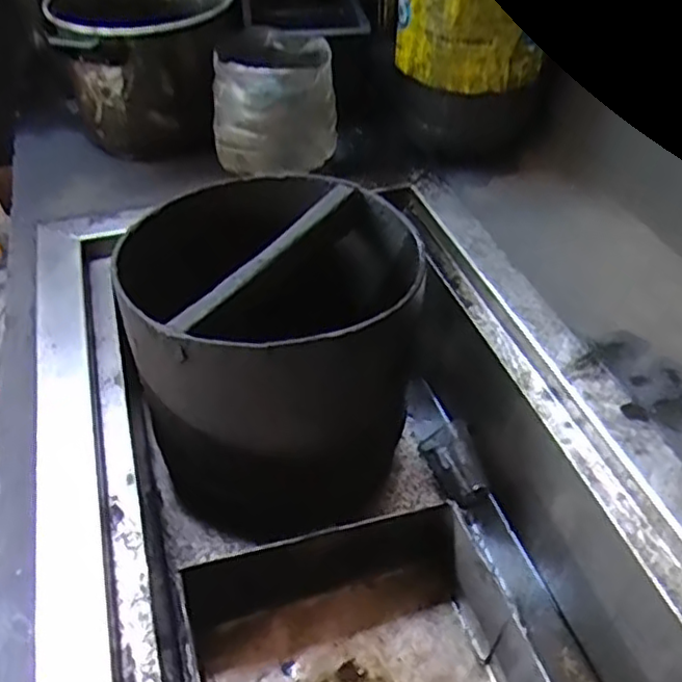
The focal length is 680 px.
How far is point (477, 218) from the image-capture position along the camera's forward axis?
2.870 ft

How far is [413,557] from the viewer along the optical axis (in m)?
0.72

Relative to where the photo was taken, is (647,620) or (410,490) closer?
(647,620)

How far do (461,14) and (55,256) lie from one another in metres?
0.56

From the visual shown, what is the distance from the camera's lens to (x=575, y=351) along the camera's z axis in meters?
0.69

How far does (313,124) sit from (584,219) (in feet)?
1.20

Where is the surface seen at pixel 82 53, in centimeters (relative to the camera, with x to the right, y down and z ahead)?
(-31.7, -35.2, 84.0)

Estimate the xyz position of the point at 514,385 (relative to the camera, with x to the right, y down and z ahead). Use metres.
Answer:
(0.179, 0.046, 0.709)

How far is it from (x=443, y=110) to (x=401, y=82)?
0.10m

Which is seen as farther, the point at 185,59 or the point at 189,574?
the point at 185,59

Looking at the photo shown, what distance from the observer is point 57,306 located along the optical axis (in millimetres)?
733

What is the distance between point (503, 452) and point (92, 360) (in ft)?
1.48

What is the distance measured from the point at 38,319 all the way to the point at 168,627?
1.119ft

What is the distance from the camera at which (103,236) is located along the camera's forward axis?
0.85 metres

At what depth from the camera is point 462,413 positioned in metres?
0.83

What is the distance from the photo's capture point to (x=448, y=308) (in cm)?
81.4

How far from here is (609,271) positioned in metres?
0.78

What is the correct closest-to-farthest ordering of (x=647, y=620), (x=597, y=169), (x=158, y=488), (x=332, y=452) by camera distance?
(x=647, y=620) → (x=332, y=452) → (x=158, y=488) → (x=597, y=169)

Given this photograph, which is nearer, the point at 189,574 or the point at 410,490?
the point at 189,574

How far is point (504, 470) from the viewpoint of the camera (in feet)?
2.51

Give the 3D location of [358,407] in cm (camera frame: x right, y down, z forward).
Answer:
(1.8, 6.7, 70.0)

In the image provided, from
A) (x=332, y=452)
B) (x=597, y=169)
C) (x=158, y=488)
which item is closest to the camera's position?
(x=332, y=452)

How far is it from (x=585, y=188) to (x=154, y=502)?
66.9 cm
